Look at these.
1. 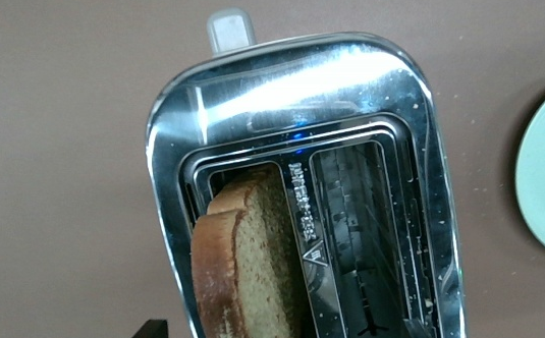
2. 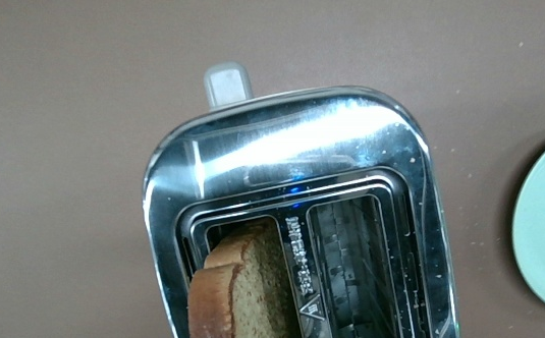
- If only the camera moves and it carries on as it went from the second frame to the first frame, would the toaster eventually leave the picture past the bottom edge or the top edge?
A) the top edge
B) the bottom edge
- A) the top edge
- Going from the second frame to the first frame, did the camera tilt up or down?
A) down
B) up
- A) down
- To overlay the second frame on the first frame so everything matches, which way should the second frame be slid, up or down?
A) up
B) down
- A) up
